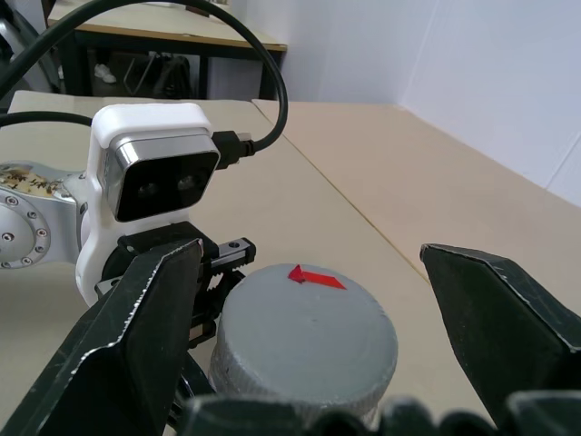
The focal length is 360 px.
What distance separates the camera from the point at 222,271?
185 millimetres

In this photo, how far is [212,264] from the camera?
0.581ft

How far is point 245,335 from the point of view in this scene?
0.294ft

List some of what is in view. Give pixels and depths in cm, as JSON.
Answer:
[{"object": "grey ribbed lid", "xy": [304, 341], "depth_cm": 9.2}]

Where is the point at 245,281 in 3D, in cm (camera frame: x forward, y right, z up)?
(10.6, -1.2, -1.8)

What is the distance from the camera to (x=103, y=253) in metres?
0.16

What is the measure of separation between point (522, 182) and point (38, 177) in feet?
2.27

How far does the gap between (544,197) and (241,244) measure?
1.963 ft

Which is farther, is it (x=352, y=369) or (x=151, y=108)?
(x=151, y=108)

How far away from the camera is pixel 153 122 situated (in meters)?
0.14

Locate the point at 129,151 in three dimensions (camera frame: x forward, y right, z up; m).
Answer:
(0.129, -0.056, 0.024)

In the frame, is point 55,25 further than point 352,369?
Yes

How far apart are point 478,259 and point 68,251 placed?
8.52 inches

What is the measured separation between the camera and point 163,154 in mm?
133

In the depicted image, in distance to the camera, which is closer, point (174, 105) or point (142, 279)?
point (142, 279)

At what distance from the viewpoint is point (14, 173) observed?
201mm

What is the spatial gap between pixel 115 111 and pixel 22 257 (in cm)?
13.0

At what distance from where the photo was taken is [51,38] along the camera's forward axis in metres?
0.15
